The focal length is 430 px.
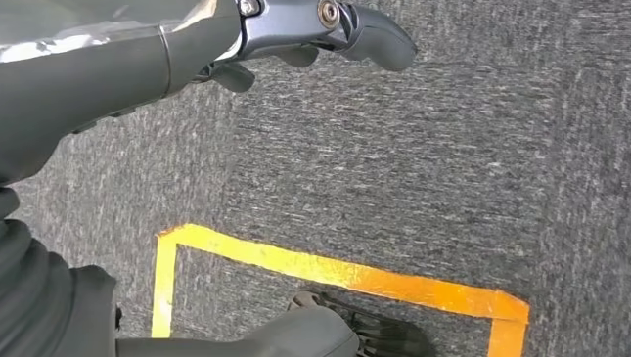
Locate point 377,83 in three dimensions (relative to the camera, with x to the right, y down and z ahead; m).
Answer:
(0.072, -0.111, 0.493)

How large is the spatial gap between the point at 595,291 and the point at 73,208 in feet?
2.29

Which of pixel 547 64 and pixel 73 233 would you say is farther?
pixel 73 233

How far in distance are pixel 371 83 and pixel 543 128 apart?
194 millimetres

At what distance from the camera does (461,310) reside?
517mm

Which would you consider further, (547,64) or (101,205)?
(101,205)

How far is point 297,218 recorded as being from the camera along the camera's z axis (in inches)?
21.52

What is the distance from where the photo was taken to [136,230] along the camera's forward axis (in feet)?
2.00

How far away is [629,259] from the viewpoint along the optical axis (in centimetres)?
46.2

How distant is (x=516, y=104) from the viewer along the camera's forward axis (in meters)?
0.46

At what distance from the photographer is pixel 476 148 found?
0.48 meters

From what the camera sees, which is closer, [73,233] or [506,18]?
[506,18]

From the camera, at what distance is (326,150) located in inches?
20.54

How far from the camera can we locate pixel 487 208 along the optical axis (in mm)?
489

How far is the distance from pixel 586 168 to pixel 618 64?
0.11 m

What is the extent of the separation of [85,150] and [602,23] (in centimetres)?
66.3

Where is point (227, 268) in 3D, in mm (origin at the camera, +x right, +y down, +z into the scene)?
(-121, 123, 584)

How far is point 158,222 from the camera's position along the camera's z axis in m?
0.60

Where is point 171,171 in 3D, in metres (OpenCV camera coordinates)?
(-0.197, -0.010, 0.579)

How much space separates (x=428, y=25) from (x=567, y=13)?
0.457 feet

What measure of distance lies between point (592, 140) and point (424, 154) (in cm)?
17.4
